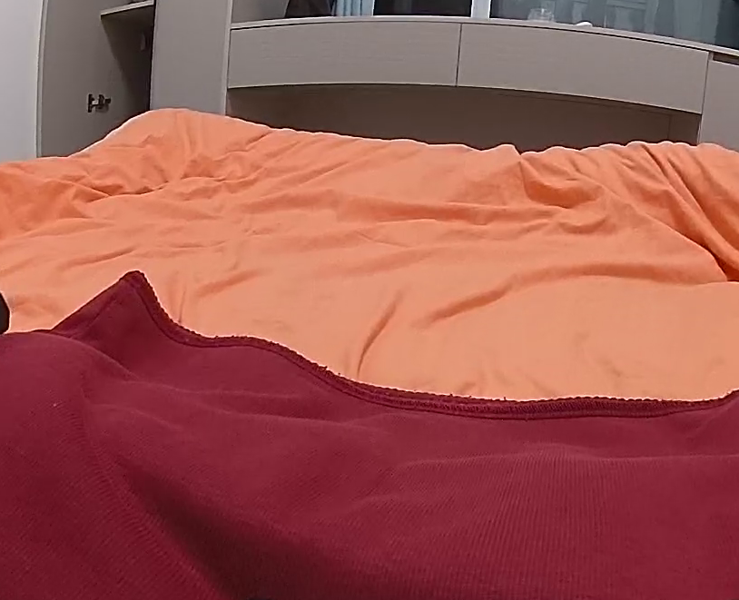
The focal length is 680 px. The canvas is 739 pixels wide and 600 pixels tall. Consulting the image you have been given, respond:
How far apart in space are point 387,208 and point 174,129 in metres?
0.638

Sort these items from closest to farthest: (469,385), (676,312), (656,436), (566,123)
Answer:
(656,436) < (469,385) < (676,312) < (566,123)

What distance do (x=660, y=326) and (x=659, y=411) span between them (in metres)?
0.255

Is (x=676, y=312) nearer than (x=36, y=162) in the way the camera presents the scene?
Yes

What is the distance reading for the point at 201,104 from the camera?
2.080 metres

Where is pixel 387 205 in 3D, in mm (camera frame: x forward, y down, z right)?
(992, -140, 23)

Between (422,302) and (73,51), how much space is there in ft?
6.659

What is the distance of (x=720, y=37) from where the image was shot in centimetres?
229.2

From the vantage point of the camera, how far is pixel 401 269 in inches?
27.49

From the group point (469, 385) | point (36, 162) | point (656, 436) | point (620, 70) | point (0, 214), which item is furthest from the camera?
point (620, 70)

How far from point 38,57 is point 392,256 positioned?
6.034 ft

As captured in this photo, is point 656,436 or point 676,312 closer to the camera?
point 656,436

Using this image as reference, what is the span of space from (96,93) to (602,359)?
2.263m

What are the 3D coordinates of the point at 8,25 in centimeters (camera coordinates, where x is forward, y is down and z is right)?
(178.0, -91.4, -115.5)

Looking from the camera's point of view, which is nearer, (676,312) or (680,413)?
(680,413)

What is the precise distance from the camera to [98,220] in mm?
995

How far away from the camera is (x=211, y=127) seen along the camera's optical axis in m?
1.416

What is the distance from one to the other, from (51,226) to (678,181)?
917 mm

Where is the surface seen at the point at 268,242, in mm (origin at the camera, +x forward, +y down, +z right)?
(831, -73, -126)

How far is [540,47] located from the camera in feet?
5.843

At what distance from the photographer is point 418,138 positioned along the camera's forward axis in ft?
6.895

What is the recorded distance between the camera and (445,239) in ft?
2.816

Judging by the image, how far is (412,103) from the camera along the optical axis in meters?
2.047
